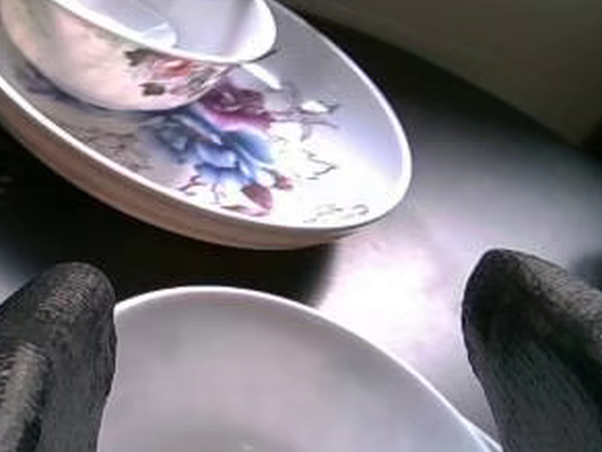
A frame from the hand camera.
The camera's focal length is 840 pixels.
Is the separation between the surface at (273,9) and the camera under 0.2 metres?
no

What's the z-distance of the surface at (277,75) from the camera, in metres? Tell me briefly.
The surface at (277,75) sits 0.432 metres from the camera.

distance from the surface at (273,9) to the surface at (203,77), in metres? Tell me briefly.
Going straight from the surface at (273,9) to the surface at (203,77) covers 0.116 metres.

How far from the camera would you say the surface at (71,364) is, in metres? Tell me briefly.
The range from the camera to the surface at (71,364) is 0.074 metres.

